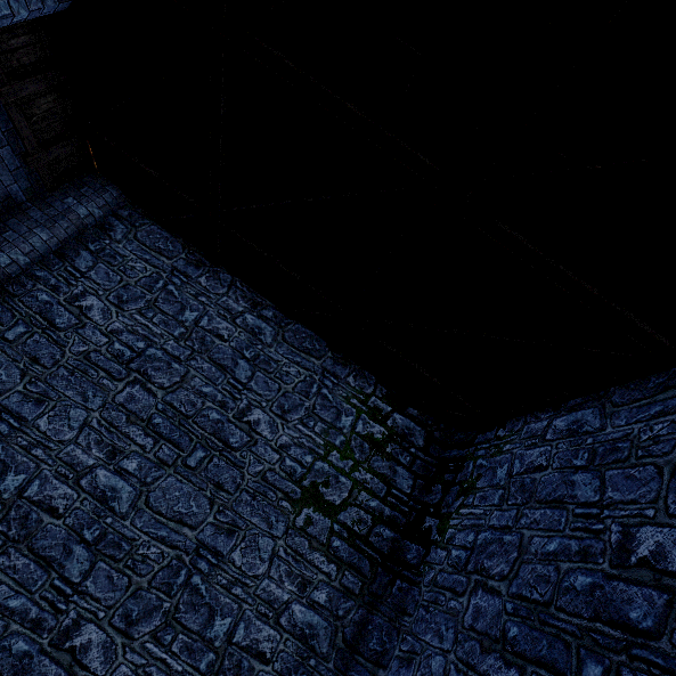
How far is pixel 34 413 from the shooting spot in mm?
5423

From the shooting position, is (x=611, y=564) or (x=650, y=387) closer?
(x=611, y=564)

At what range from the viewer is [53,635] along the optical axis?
455cm

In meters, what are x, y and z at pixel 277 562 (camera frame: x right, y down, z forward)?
(-0.93, 3.43, 5.60)

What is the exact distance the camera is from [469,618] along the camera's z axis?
4.12 m

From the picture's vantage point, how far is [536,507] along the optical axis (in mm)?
4277

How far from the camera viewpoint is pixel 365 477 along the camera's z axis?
6534 mm

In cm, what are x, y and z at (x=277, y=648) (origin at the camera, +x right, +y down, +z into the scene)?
(-86, 437, 518)

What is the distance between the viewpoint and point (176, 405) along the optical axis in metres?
6.07

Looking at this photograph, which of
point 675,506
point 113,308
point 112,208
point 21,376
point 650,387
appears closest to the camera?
point 675,506

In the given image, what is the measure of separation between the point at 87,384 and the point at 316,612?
16.4 feet

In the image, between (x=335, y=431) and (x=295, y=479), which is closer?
(x=295, y=479)

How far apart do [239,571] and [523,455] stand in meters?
4.42

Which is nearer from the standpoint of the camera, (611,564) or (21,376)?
(611,564)

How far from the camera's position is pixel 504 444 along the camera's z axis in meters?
5.66

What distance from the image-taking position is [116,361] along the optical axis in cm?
606

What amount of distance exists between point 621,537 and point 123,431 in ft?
20.7

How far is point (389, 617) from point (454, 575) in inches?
53.1

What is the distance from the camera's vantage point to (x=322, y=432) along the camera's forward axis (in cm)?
662

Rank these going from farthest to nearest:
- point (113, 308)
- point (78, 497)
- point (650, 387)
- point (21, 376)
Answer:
point (113, 308), point (21, 376), point (78, 497), point (650, 387)

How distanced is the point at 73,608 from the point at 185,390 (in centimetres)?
310

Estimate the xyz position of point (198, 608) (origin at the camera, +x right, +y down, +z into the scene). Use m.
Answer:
(-1.94, 3.76, 5.09)

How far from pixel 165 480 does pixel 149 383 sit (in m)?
1.59
